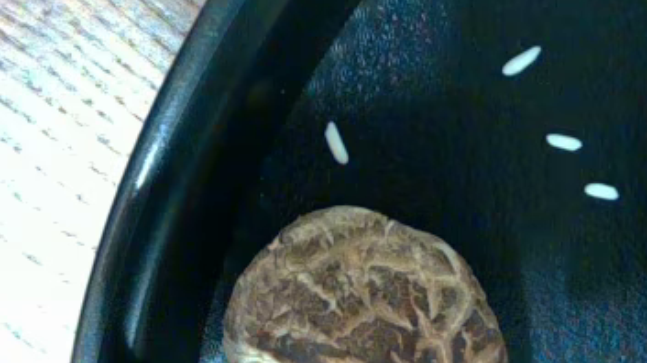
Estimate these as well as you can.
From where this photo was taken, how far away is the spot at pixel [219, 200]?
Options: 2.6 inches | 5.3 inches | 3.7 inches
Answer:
3.7 inches
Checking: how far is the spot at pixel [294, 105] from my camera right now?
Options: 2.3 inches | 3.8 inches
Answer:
3.8 inches
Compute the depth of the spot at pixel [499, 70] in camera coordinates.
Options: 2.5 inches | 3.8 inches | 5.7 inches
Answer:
3.8 inches
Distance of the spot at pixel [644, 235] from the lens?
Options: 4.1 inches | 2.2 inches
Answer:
4.1 inches
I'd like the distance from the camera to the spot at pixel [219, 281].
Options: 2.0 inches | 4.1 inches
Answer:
4.1 inches
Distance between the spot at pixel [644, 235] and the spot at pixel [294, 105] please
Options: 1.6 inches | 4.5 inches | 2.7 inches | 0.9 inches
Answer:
2.7 inches
